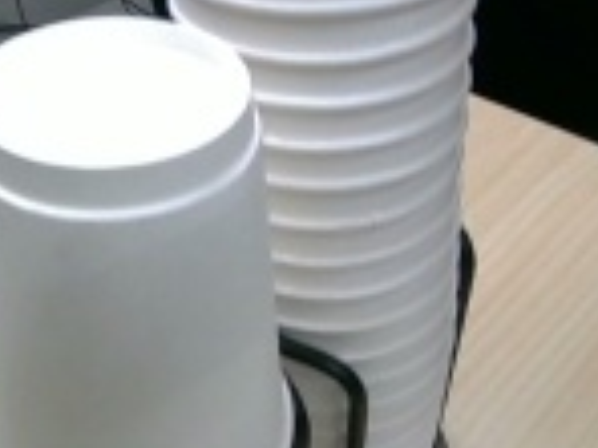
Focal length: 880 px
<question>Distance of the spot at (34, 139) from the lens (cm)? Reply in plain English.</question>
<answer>The estimated depth of the spot at (34, 139) from the camera is 16.3 cm.</answer>
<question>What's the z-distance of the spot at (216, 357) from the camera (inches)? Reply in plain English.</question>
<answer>The distance from the camera to the spot at (216, 357) is 7.6 in.</answer>
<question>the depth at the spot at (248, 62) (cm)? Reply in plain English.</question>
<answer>The spot at (248, 62) has a depth from the camera of 22.9 cm.</answer>
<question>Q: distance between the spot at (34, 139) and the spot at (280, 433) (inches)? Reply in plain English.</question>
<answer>The vector from the spot at (34, 139) to the spot at (280, 433) has a length of 4.4 in.</answer>
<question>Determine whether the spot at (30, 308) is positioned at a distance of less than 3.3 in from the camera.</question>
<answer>No</answer>
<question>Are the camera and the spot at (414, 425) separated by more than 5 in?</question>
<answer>Yes</answer>
